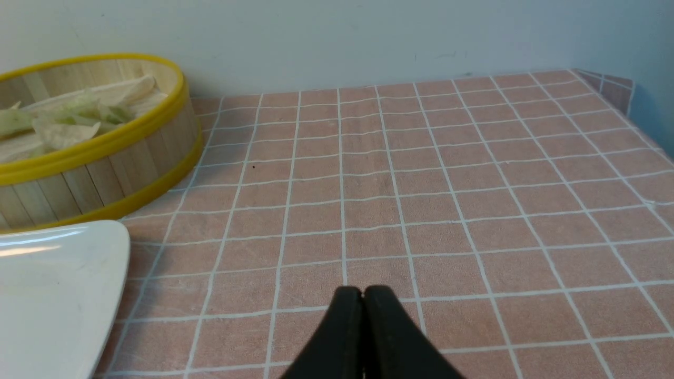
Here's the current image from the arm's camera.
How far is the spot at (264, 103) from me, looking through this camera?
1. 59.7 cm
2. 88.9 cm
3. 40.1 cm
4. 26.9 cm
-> 1
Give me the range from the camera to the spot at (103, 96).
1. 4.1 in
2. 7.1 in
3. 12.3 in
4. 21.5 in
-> 4
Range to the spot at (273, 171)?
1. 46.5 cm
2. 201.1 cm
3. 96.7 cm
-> 1
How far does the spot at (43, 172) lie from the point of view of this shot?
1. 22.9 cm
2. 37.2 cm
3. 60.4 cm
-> 2
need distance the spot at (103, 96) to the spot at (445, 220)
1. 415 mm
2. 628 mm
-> 1
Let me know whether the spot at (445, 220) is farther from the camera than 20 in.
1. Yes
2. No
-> 2
